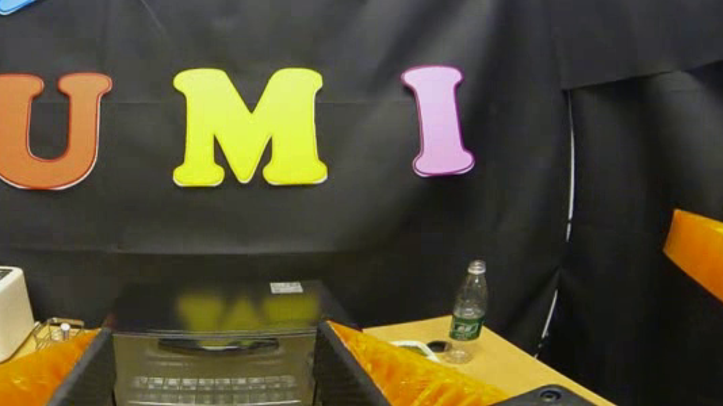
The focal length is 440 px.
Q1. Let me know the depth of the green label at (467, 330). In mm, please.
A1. 701 mm

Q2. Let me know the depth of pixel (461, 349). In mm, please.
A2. 710 mm

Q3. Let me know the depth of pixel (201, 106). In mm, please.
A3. 838 mm

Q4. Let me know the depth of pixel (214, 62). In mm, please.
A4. 837 mm

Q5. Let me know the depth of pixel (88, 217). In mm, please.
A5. 769 mm

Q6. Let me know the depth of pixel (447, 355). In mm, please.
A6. 730 mm

